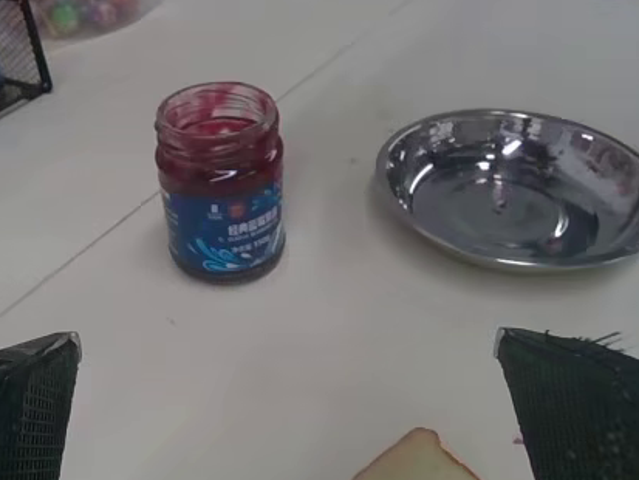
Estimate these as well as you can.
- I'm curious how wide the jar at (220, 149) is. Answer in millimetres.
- 53 mm
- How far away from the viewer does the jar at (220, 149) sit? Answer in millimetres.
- 246 mm
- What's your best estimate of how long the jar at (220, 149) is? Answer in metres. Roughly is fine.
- 0.09 m
